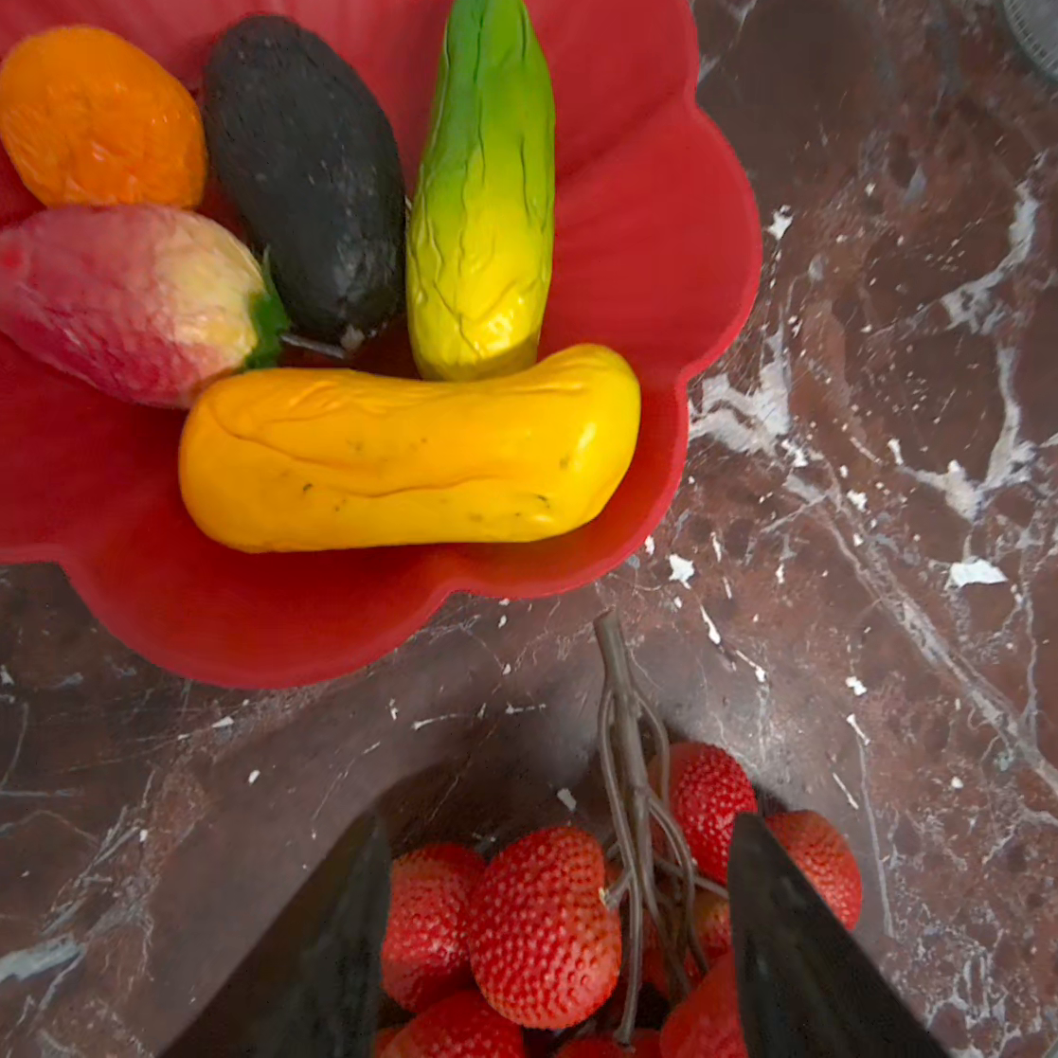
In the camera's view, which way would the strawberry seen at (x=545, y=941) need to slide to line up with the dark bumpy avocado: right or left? left
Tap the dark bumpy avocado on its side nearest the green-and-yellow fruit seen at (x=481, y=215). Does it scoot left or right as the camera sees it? left
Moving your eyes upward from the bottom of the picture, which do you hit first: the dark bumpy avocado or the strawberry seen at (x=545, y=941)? the strawberry
